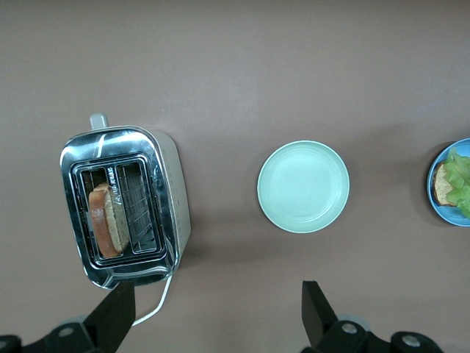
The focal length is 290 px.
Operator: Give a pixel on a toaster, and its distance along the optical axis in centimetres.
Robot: (125, 207), 44.1 centimetres
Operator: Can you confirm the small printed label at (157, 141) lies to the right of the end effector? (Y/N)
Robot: Not found.
